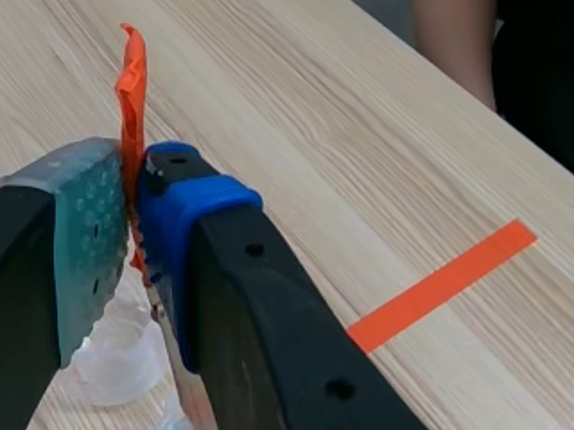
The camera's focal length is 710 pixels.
1. How far off is the point at [295, 9] from whoever took this picture?
(1) 163.1cm
(2) 102.1cm
(3) 63.9cm
3
2. How far away from the viewer does the point at [210, 192] sit?
(1) 10.5cm
(2) 21.6cm
(3) 5.1cm
(4) 44.8cm
1
3. Can you measure the point at [210, 192] to the point at [207, 203]?
0.3cm
4. The point at [323, 318] or the point at [180, 61], farther from camera?
(1) the point at [180, 61]
(2) the point at [323, 318]
1
5. Is the camera more than 5cm away from the point at [207, 203]?
(1) Yes
(2) No
1
6. Which one is closer to the lens, the point at [479, 384] or the point at [17, 79], in this image?
(1) the point at [479, 384]
(2) the point at [17, 79]
1
